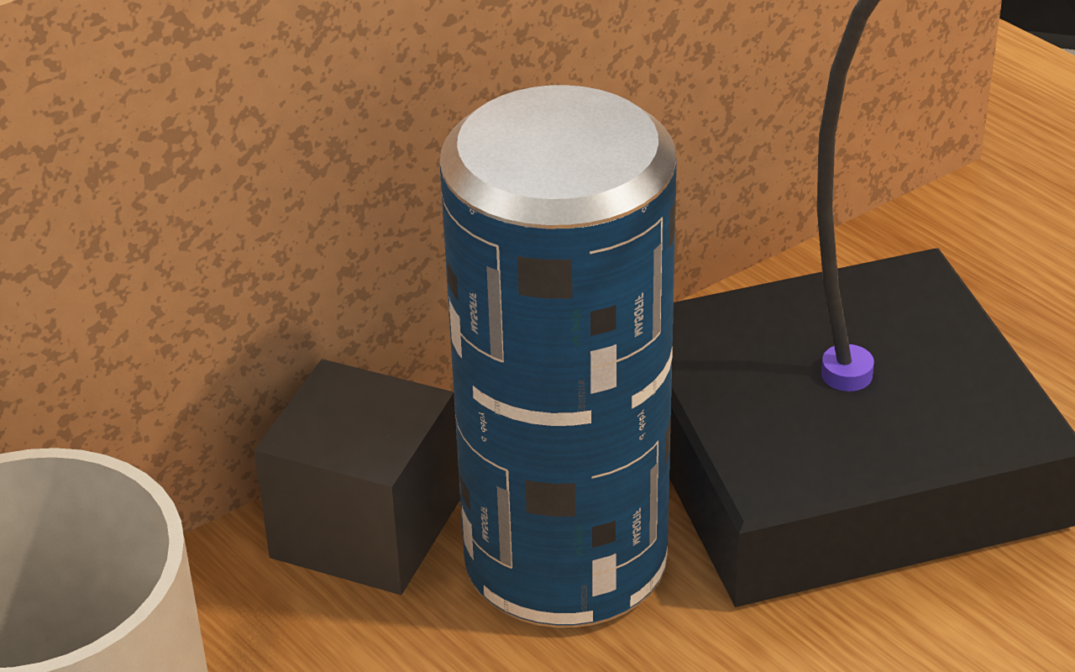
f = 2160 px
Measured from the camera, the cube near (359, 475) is 53.8 centimetres away.
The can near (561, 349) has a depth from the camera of 48.5 centimetres.
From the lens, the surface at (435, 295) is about 58.7 centimetres away.
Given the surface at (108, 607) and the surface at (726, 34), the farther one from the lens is the surface at (726, 34).
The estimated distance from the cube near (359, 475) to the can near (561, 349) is 7.9 centimetres.
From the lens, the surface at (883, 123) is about 66.5 centimetres away.
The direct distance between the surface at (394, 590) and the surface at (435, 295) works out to 8.3 centimetres.
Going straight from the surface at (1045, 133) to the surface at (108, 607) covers 36.6 centimetres.
